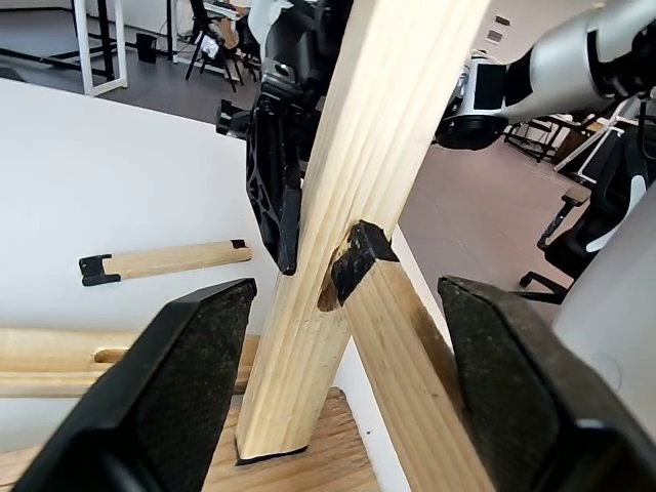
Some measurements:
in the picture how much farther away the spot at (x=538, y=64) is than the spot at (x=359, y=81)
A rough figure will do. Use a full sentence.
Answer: The spot at (x=538, y=64) sits deeper in the scene than the spot at (x=359, y=81), by 16 cm.
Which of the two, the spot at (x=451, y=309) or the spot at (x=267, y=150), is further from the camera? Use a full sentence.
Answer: Between the spot at (x=451, y=309) and the spot at (x=267, y=150), the more distant from the lens is the spot at (x=267, y=150).
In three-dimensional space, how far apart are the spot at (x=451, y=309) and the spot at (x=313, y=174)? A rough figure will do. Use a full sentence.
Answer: Taking depth into account, the spot at (x=451, y=309) and the spot at (x=313, y=174) are 7 cm apart.
